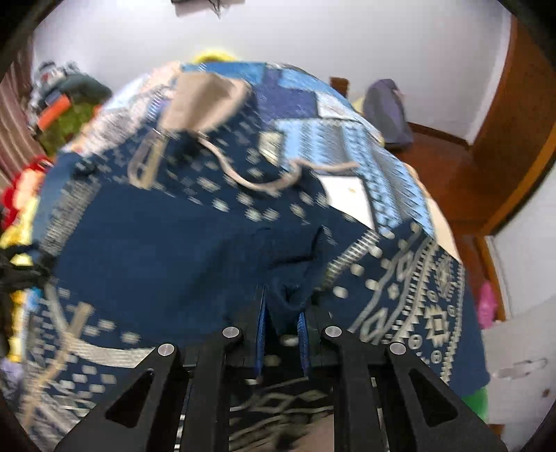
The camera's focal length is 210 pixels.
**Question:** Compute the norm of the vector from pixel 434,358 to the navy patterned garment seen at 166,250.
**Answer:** 23.1 cm

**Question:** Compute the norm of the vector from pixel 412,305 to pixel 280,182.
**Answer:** 14.9 cm

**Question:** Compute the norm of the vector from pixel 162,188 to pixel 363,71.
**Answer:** 143.3 cm

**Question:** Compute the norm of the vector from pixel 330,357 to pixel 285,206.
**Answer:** 13.4 cm

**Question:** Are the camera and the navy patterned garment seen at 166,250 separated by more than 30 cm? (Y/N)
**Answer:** N

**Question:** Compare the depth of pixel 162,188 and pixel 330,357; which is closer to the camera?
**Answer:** pixel 330,357

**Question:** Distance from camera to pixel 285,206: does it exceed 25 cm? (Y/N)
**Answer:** N

